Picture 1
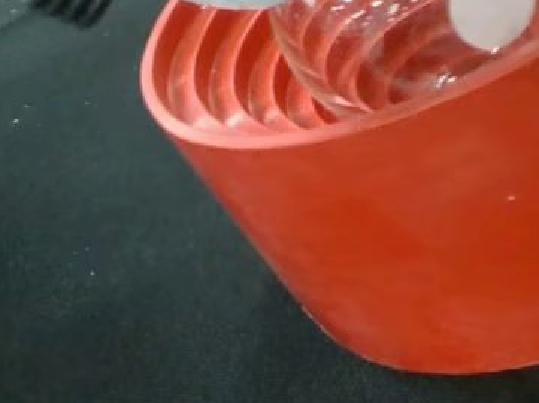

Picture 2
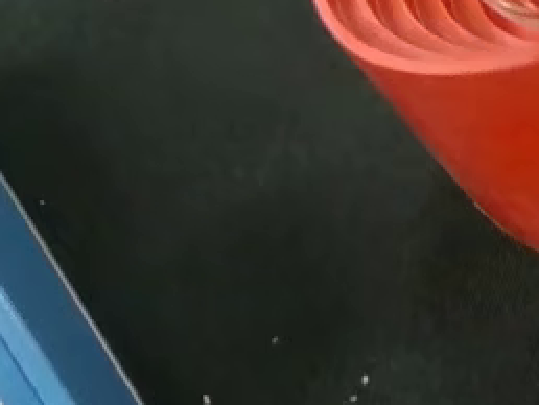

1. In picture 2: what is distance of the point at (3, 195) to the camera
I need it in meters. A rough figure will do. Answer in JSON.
{"estimate_m": 0.24}
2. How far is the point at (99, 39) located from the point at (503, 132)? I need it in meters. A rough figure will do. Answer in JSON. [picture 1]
{"estimate_m": 0.22}
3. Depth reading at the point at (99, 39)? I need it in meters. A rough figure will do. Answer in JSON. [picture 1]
{"estimate_m": 0.31}
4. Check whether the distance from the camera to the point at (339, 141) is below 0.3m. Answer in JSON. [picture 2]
{"estimate": true}
